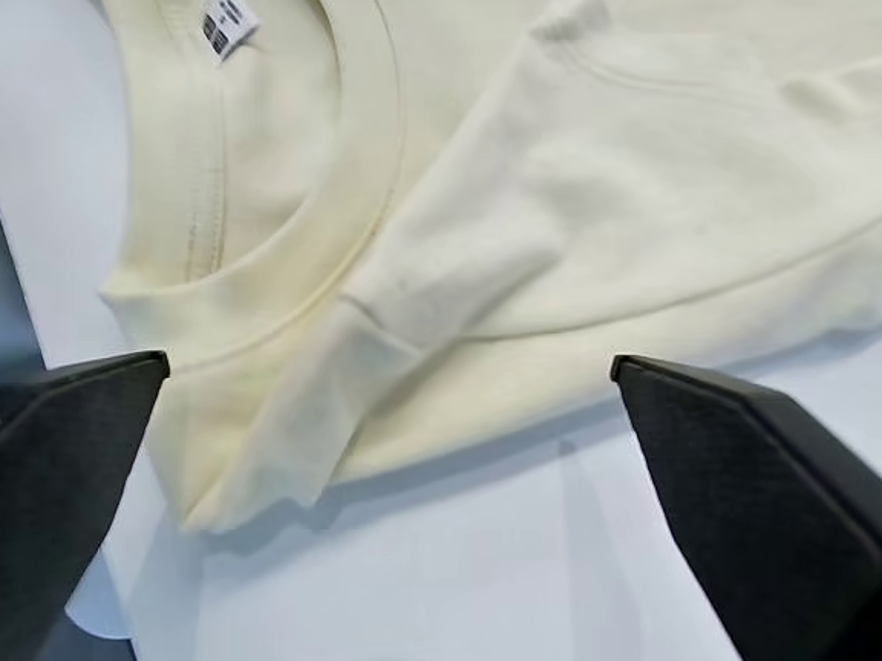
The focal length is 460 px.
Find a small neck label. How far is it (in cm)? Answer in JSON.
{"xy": [230, 22], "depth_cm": 13.8}
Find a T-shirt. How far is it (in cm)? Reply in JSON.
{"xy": [450, 190], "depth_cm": 11.3}
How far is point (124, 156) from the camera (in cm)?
12.9
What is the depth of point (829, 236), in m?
0.12
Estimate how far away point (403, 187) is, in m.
0.13
